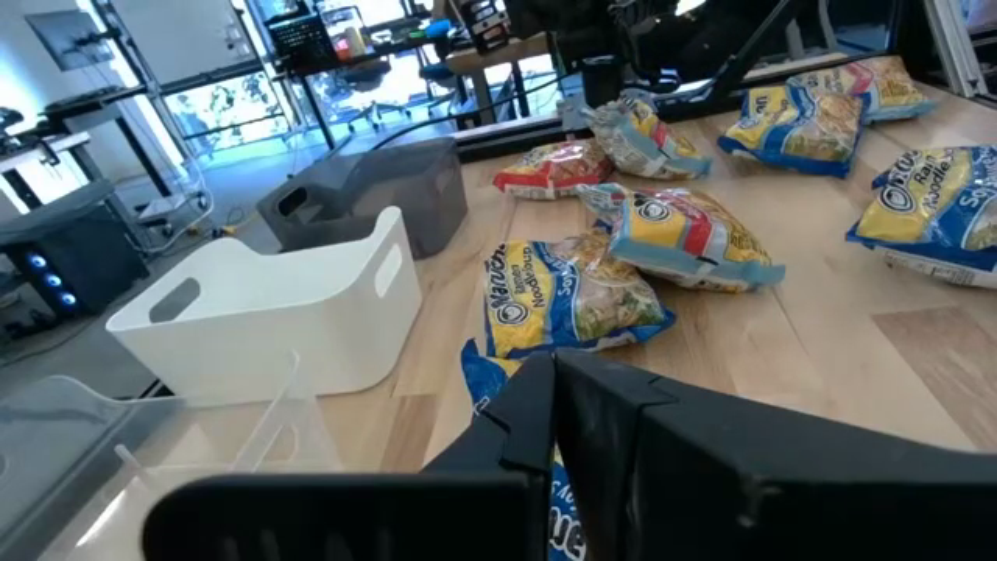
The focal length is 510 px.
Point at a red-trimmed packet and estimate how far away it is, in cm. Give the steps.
Position in the image: (558, 165)
Endpoints: (494, 183), (608, 160)
Size in the image = sqrt((608 - 494)^2 + (183 - 160)^2) = 116 px
True size ≈ 13.0 cm
Distance = focal length * true size / size in the image = 510 * 13.0 / 116 = 57.2 cm
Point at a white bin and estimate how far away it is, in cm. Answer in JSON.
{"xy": [320, 303], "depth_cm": 30.9}
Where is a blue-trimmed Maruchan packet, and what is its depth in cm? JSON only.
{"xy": [926, 225], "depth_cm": 31.0}
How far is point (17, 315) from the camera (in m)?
2.68
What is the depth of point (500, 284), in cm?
36.4
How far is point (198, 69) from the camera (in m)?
3.72
